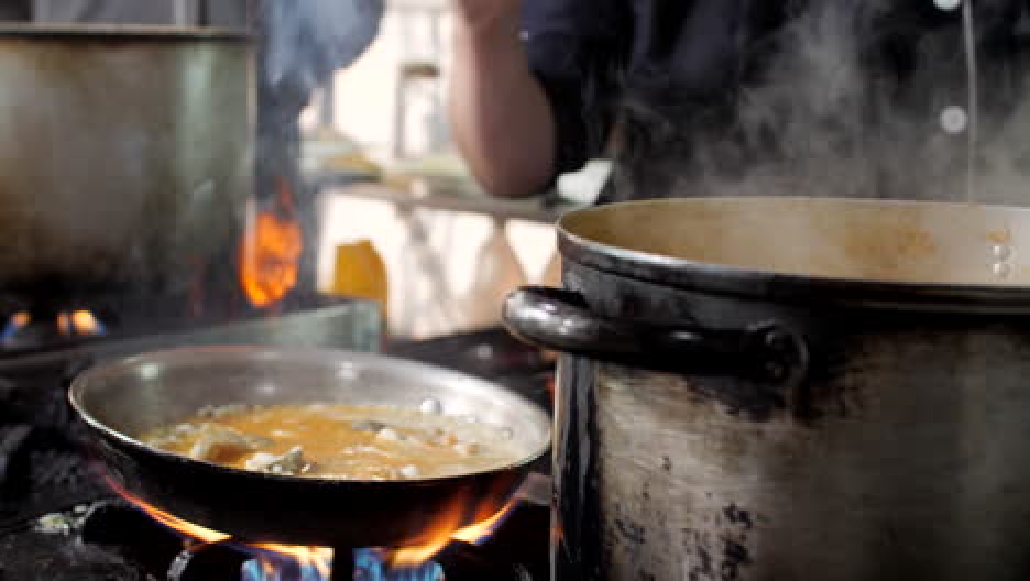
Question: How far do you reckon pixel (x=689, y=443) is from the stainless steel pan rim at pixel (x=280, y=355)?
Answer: 46.5 cm

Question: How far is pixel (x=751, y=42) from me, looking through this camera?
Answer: 147.8 cm

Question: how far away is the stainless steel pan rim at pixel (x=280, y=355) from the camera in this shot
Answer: 107.9 cm

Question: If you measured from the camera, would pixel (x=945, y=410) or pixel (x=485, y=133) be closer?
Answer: Pixel (x=945, y=410)

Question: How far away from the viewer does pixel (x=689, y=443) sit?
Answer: 67.1 cm

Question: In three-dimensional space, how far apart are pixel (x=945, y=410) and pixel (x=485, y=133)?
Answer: 93.6 cm

